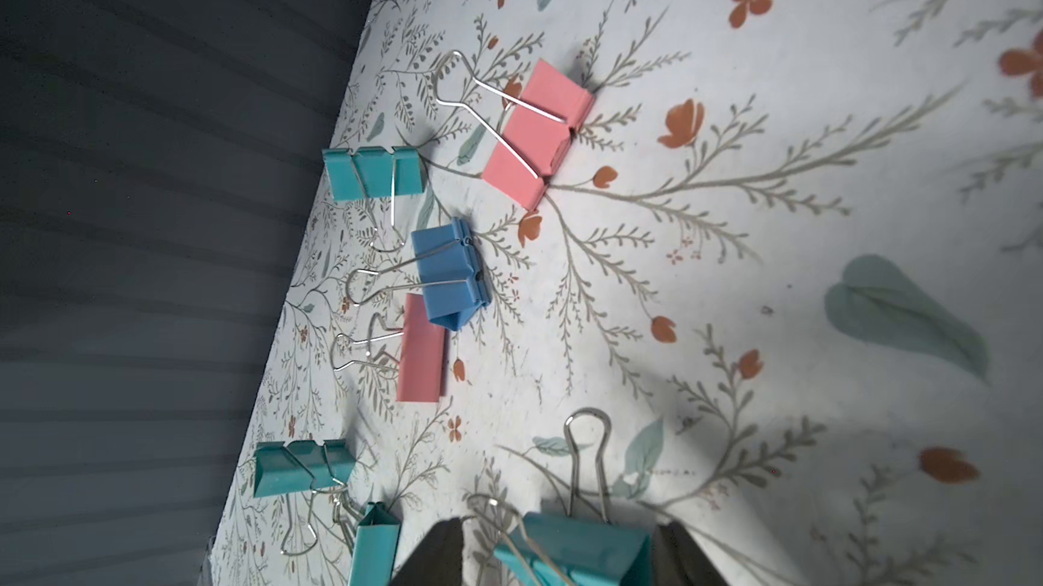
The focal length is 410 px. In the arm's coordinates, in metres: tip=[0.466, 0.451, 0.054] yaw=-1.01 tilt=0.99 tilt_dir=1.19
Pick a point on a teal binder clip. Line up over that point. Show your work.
Teal binder clip: at (375, 540)
Going straight down, the gripper lands at: (636, 521)
Gap right in the picture ≈ -0.154 m
Gap up in the picture ≈ -0.026 m
Picture right, in the arm's axes = (cos(yaw), sin(yaw)) = (cos(-1.01), sin(-1.01)) = (0.532, -0.847)
Picture up, in the arm's axes = (-sin(yaw), cos(yaw)) = (0.847, 0.532)
Move = gap right × picture right + gap up × picture up = -0.154 × (0.532, -0.847) + (-0.026) × (0.847, 0.532) = (-0.104, 0.117) m
Goal = tip + move = (0.466, 0.451) + (-0.104, 0.117) = (0.362, 0.568) m
Length of the move = √((-0.104)² + 0.117²) = 0.157 m
Lined up to begin with (within 0.02 m)? 0.157 ≥ 0.02, so no
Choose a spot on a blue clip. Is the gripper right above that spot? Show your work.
Blue clip: at (303, 465)
Going straight down, the gripper lands at: (636, 521)
Gap right in the picture ≈ -0.210 m
Gap up in the picture ≈ 0.006 m
Picture right, in the arm's axes = (cos(yaw), sin(yaw)) = (cos(-1.01), sin(-1.01)) = (0.532, -0.847)
Picture up, in the arm's axes = (-sin(yaw), cos(yaw)) = (0.847, 0.532)
Move = gap right × picture right + gap up × picture up = -0.210 × (0.532, -0.847) + 0.006 × (0.847, 0.532) = (-0.107, 0.181) m
Goal = tip + move = (0.466, 0.451) + (-0.107, 0.181) = (0.359, 0.632) m
Length of the move = √((-0.107)² + 0.181²) = 0.210 m
Lined up (within 0.02 m)? 0.210 ≥ 0.02, so no
